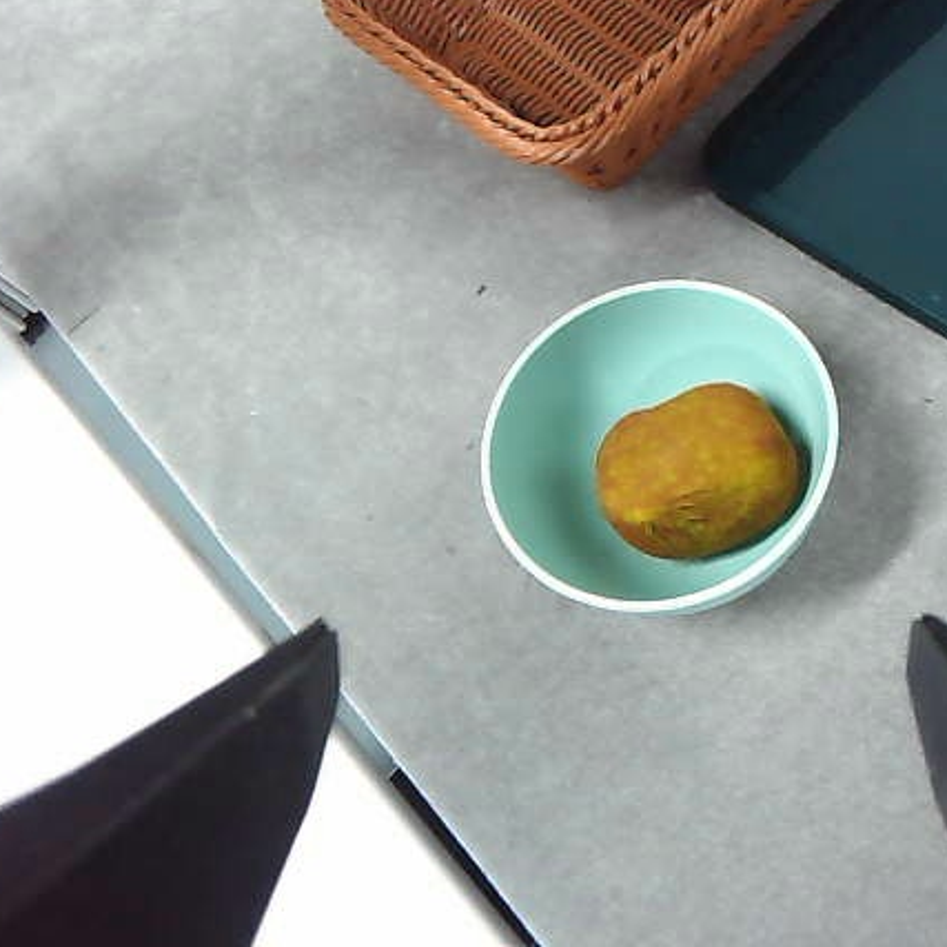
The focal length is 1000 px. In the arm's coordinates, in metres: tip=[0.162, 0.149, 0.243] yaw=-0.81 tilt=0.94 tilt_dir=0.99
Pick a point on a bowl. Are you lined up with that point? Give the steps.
Bowl: pixel (628, 349)
Going straight down, the gripper lands at: (826, 867)
Offset right in the picture: about -0.053 m
Offset up in the picture: about 0.175 m
Picture right, in the arm's axes = (cos(yaw), sin(yaw)) = (cos(-0.81), sin(-0.81)) = (0.689, -0.724)
Picture up, in the arm's axes = (-sin(yaw), cos(yaw)) = (0.724, 0.689)
Move = offset right * picture right + offset up * picture up = -0.053 * (0.689, -0.724) + 0.175 * (0.724, 0.689) = (0.090, 0.159) m
Target = tip + move = (0.162, 0.149) + (0.090, 0.159) = (0.252, 0.308) m
Length of the move = sqrt(0.090^2 + 0.159^2) = 0.183 m
Lined up (within 0.02 m)? 0.183 >= 0.02, so no
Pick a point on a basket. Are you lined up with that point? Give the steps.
Basket: pixel (568, 14)
Going straight down, the gripper lands at: (826, 867)
Offset right in the picture: about -0.088 m
Offset up in the picture: about 0.385 m
Picture right, in the arm's axes = (cos(yaw), sin(yaw)) = (cos(-0.81), sin(-0.81)) = (0.689, -0.724)
Picture up, in the arm's axes = (-sin(yaw), cos(yaw)) = (0.724, 0.689)
Move = offset right * picture right + offset up * picture up = -0.088 * (0.689, -0.724) + 0.385 * (0.724, 0.689) = (0.218, 0.329) m
Target = tip + move = (0.162, 0.149) + (0.218, 0.329) = (0.380, 0.478) m
Length of the move = sqrt(0.218^2 + 0.329^2) = 0.395 m
Lined up (within 0.02 m)? 0.395 >= 0.02, so no
